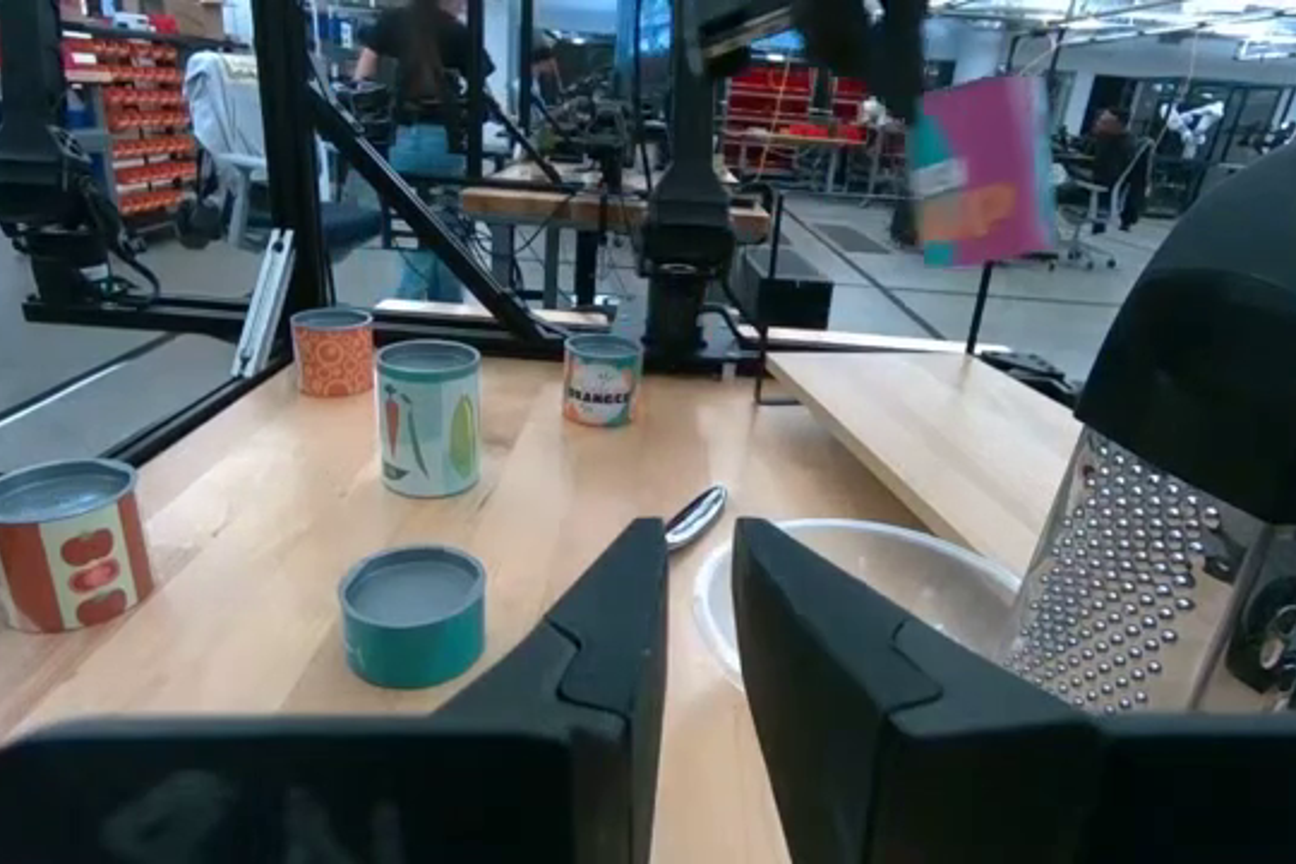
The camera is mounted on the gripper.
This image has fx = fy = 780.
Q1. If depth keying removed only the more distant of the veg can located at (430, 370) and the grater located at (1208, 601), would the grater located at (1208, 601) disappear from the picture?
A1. No.

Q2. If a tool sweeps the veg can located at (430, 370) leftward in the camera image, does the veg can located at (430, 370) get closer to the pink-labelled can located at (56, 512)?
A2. Yes.

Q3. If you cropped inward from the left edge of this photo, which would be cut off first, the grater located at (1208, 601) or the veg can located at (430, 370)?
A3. The veg can.

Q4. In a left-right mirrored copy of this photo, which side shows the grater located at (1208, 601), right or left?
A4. Left.

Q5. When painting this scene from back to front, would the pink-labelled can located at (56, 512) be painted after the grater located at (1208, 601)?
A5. No.

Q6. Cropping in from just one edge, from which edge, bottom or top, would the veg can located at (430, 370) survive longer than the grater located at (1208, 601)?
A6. Bottom.

